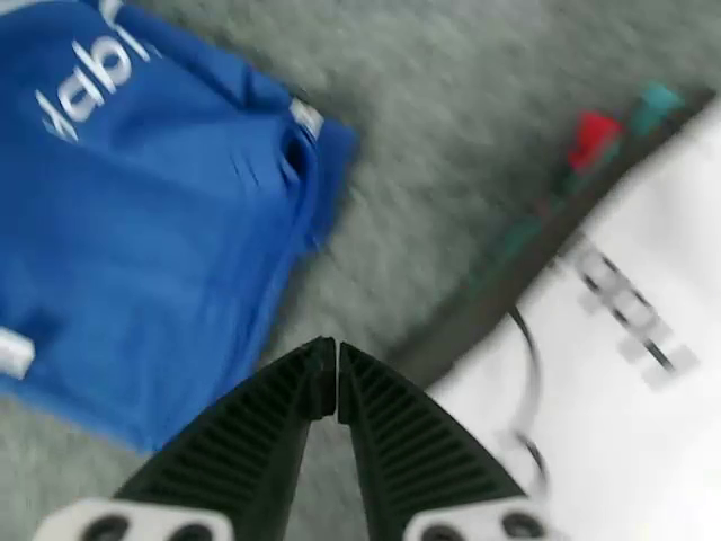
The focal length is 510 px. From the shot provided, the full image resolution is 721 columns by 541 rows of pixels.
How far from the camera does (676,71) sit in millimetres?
213

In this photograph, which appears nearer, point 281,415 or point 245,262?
point 281,415

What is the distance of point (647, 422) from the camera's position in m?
0.177

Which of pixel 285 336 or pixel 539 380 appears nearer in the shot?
pixel 539 380

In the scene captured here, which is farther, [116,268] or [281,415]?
[116,268]

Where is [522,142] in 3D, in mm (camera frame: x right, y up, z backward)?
(70, 52, -216)

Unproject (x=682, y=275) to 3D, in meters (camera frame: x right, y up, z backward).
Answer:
(0.109, -0.003, -0.173)

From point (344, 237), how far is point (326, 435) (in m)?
0.092

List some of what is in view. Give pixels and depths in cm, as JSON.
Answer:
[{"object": "white shirt", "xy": [608, 339], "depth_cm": 17.5}]

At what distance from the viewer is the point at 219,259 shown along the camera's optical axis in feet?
0.694

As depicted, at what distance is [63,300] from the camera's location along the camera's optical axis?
0.213 metres

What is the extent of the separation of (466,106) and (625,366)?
0.116 metres

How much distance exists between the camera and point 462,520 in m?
0.072

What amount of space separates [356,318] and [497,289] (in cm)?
6.6

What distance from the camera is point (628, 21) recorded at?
20.8 cm

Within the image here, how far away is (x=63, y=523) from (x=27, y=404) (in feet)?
0.612

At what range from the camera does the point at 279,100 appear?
0.662ft

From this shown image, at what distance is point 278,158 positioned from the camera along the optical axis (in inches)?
7.76
